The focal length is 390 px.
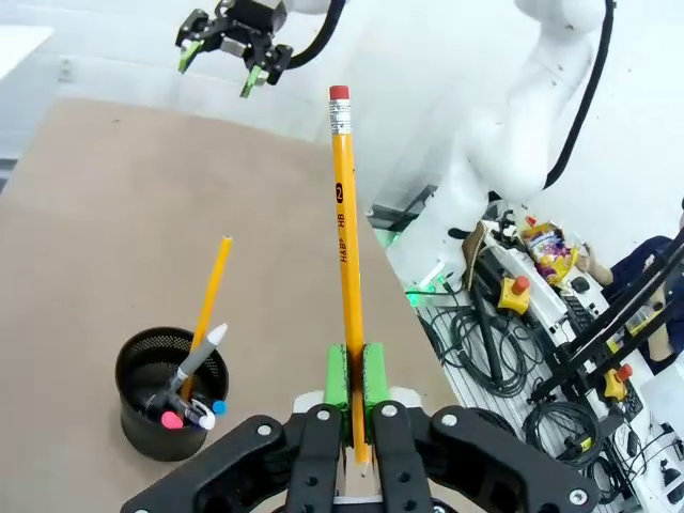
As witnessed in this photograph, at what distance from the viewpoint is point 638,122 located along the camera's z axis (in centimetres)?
168.7

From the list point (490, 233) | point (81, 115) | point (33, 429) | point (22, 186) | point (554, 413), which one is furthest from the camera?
point (490, 233)

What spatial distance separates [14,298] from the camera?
295 millimetres

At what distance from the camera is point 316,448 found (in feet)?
0.306

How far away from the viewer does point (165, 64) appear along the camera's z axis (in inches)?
52.65

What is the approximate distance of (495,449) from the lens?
8.5 cm

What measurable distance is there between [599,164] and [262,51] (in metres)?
2.308

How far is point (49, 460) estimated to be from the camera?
0.732 feet

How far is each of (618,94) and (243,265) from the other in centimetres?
240.2

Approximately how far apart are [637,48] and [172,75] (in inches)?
97.93

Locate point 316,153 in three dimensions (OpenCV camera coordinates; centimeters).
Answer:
(-4.9, -22.6, 78.7)

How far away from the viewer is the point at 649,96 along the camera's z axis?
1.583 m

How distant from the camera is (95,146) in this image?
499 millimetres

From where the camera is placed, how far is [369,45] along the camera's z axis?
1.449 meters

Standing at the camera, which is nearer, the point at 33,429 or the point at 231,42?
the point at 33,429

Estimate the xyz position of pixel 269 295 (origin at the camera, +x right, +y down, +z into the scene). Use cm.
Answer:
(-8.6, 4.1, 46.5)

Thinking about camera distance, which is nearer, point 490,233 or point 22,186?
point 22,186

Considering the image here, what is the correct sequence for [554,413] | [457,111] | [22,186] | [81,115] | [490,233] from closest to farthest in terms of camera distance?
[22,186] < [81,115] < [554,413] < [490,233] < [457,111]

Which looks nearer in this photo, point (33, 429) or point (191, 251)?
point (33, 429)

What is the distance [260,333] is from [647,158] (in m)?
2.369

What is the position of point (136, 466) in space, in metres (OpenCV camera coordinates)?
(-0.171, 0.172, 0.261)

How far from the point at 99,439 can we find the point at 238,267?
0.268 m

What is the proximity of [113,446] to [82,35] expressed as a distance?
1.587 meters
